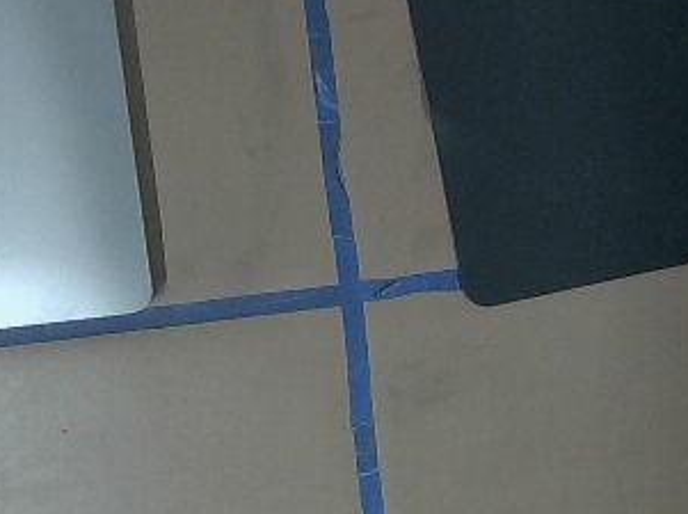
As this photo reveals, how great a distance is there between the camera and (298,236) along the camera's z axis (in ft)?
1.582

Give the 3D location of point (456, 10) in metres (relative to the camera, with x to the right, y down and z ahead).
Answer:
(0.048, -0.107, 0.478)

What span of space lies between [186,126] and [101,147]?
0.038 m

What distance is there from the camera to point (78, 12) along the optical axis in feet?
1.518

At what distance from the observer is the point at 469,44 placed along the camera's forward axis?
0.479 metres

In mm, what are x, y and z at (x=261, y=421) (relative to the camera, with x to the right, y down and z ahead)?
(-38, 76, 487)

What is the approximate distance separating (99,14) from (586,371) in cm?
27.1

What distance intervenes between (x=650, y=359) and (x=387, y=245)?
0.133 m

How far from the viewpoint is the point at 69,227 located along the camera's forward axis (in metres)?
0.468

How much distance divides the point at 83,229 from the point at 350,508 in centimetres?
17.8

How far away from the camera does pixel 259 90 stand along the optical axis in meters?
0.476

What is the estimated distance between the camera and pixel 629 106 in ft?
1.594

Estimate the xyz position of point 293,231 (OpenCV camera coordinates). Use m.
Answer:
(-0.023, -0.011, 0.482)

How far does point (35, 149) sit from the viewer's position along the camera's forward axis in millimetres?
466

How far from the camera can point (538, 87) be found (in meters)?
0.482

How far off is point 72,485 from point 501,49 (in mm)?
278

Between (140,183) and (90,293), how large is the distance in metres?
0.054

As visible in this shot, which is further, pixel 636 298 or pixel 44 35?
pixel 636 298

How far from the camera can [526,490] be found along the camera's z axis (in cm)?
49.9
